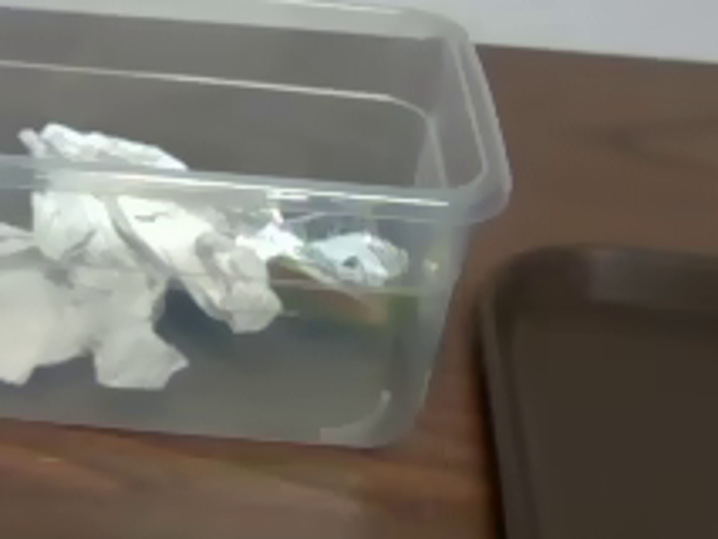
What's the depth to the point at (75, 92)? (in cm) About 38.5 centimetres
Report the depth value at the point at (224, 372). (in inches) About 12.7 inches
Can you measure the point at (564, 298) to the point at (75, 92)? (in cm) About 19.5 centimetres
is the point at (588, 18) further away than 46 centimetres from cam Yes
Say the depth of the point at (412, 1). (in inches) About 23.1 inches
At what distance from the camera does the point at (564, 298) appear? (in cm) About 41.7 centimetres
